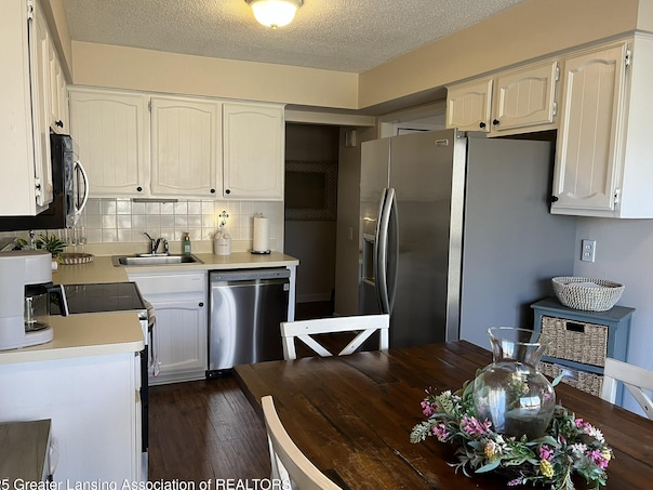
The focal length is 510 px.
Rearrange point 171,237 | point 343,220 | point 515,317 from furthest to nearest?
point 343,220 → point 171,237 → point 515,317

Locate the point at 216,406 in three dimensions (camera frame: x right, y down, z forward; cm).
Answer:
(-72, 106, 332)

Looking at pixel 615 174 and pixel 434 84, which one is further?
pixel 434 84

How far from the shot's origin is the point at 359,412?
1.46m

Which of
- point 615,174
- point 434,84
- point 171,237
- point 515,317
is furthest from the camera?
point 171,237

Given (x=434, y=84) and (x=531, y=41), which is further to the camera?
(x=434, y=84)

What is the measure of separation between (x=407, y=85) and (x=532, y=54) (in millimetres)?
1152

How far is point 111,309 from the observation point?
7.69ft

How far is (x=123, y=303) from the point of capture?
2476mm

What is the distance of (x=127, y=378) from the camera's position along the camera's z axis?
6.03ft

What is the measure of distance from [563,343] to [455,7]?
6.21 ft

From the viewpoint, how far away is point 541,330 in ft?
9.01

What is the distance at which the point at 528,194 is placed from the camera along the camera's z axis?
2823mm

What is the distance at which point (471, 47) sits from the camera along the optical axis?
315 cm

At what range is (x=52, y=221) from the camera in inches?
84.3

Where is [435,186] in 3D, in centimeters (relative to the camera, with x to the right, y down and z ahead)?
(59, -32, 278)

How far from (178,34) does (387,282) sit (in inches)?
83.9

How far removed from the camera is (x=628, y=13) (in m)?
2.29

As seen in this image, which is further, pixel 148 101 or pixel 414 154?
pixel 148 101

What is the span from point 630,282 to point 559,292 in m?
0.40

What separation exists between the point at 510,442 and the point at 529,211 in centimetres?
198

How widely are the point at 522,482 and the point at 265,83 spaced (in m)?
3.63

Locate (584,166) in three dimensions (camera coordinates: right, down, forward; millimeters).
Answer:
(1296, -397, 2574)
